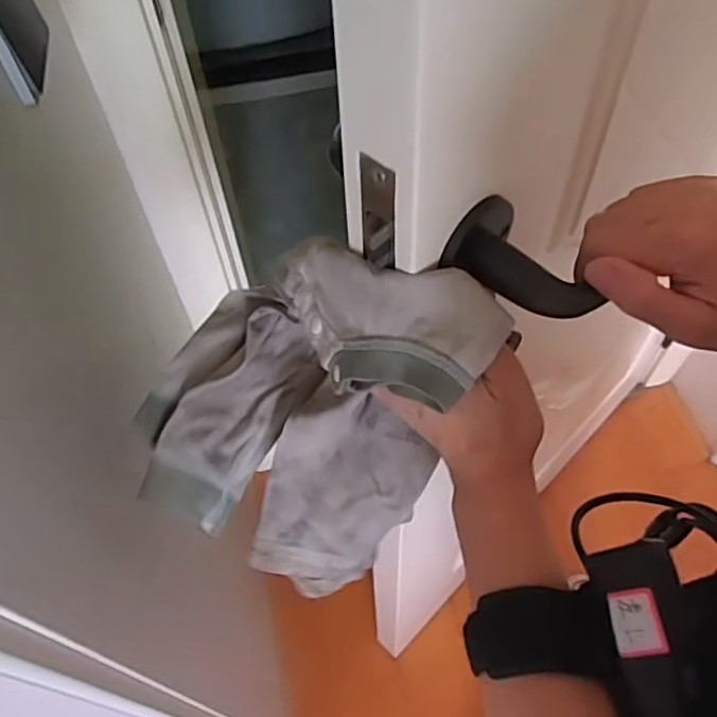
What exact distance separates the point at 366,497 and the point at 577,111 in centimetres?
24.8

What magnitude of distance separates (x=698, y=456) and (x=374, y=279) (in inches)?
52.66

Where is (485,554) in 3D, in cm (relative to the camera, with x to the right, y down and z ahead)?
(6.1, 9.4, 30.7)

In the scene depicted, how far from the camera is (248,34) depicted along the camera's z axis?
94.30 inches

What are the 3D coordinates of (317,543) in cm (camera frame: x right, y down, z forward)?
(-2.6, 11.6, 40.2)

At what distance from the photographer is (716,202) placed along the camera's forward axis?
0.296m

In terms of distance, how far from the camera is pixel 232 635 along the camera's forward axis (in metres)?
1.178

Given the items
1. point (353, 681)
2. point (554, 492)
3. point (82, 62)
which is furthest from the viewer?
point (554, 492)

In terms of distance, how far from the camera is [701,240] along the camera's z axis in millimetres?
287

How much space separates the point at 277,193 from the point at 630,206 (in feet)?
5.142

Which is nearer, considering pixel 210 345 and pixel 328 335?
pixel 328 335

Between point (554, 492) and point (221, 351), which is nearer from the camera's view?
point (221, 351)

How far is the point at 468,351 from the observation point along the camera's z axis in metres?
0.297

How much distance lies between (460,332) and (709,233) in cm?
11.8

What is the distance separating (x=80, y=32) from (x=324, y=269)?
0.441 m

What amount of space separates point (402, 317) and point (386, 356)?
21 millimetres

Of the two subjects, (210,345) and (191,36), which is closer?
(210,345)

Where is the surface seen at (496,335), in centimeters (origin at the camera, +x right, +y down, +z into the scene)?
(6.5, -1.1, 30.0)

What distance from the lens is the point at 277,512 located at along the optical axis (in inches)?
15.65

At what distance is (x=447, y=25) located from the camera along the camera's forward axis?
263mm

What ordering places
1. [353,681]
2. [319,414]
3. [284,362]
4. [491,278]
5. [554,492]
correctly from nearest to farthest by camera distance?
[491,278] < [319,414] < [284,362] < [353,681] < [554,492]

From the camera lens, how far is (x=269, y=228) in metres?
1.747

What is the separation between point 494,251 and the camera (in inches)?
12.47
